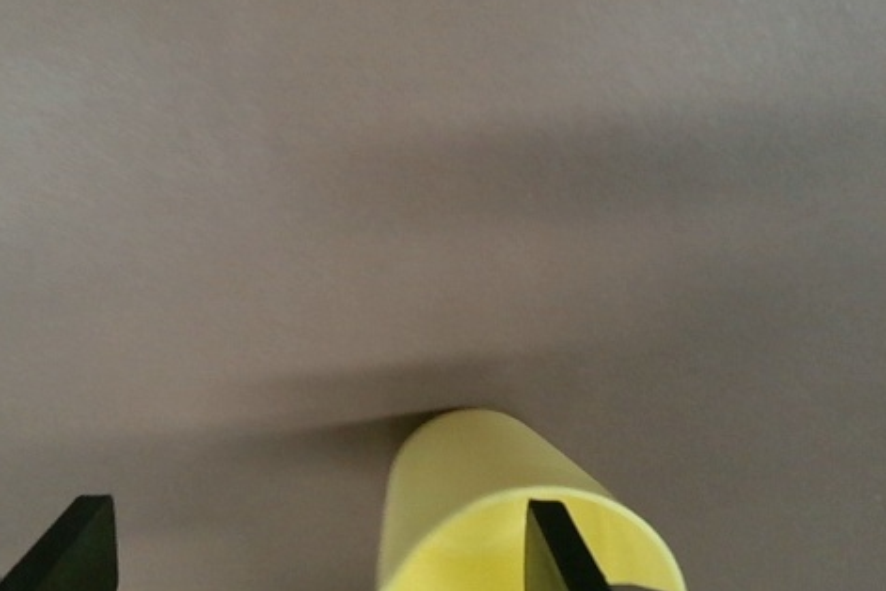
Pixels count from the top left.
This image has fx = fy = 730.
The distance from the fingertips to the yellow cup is 0.081 m.
